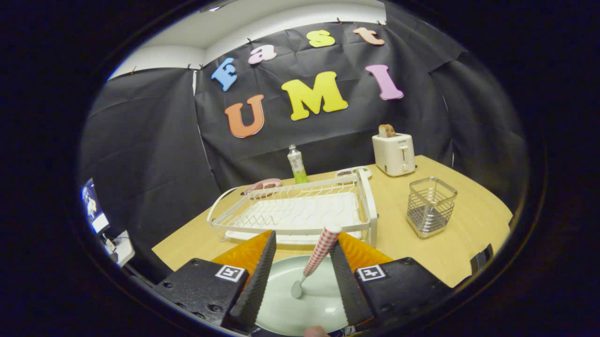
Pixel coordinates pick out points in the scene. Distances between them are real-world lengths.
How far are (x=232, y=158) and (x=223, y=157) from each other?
0.276 ft

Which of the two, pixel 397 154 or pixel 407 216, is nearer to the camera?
pixel 407 216

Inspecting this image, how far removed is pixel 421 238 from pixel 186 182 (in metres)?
1.203

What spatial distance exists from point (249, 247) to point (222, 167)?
112.0 cm

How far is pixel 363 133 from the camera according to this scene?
795mm

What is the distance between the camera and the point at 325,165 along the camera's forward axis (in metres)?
0.900

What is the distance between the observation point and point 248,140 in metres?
0.961

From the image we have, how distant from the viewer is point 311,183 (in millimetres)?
515

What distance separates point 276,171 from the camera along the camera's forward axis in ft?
3.224

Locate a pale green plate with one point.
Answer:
[309,304]

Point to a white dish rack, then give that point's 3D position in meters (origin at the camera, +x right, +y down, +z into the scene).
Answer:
[300,211], at (-0.013, 0.138, 0.450)

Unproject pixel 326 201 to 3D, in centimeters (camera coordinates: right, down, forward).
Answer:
(6.9, 10.9, 47.8)

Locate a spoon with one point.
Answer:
[314,258]

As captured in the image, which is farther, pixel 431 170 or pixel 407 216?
pixel 431 170

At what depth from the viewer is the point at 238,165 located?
1.017m

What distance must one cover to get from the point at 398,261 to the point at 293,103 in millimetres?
955

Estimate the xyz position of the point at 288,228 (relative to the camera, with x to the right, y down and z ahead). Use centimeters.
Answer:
(-4.1, 16.8, 36.8)

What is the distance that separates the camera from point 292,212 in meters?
0.455

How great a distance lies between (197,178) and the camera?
2.934ft

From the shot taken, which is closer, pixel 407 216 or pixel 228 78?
pixel 407 216
